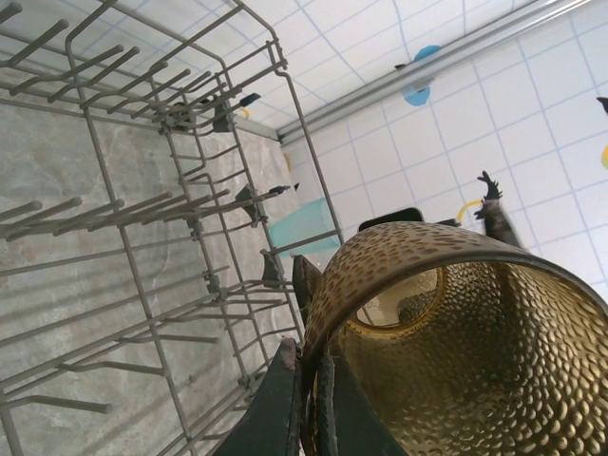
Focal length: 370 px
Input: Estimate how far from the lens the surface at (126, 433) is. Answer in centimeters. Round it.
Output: Roughly 29 centimeters
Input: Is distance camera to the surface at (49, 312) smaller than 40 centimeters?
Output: Yes
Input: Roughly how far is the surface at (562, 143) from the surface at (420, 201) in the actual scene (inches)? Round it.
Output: Roughly 10 inches
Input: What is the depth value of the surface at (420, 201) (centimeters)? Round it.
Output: Roughly 70 centimeters
